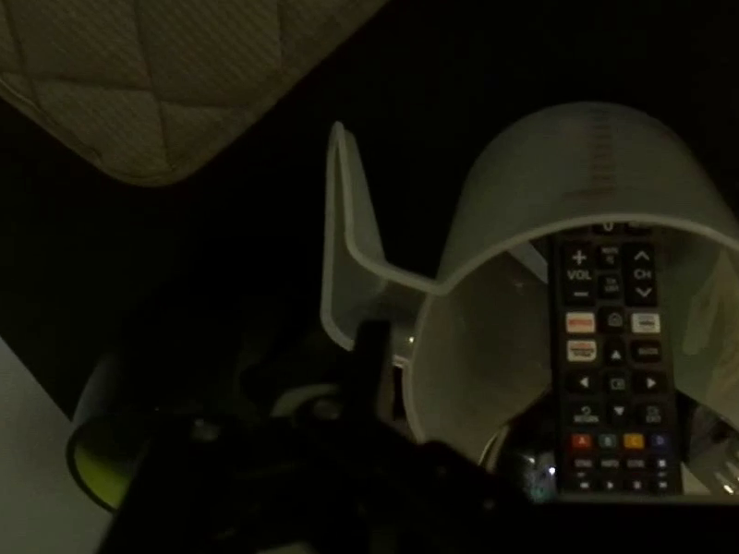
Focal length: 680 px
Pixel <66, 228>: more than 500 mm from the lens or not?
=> No.
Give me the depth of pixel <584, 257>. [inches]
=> 9.3 in.
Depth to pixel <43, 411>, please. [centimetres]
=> 48.9 cm.
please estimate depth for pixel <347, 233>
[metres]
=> 0.202 m.
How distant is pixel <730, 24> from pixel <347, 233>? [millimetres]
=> 166 mm.
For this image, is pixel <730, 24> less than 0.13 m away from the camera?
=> No.
